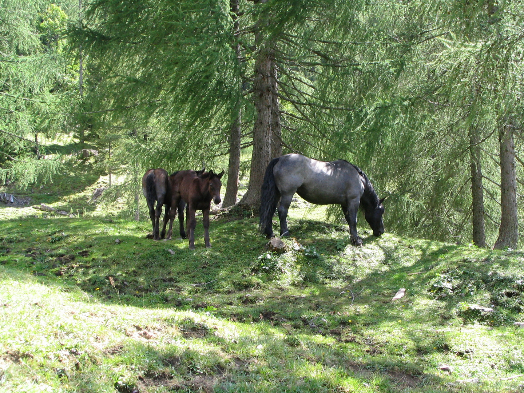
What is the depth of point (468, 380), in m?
4.10
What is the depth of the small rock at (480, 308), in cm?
592.2
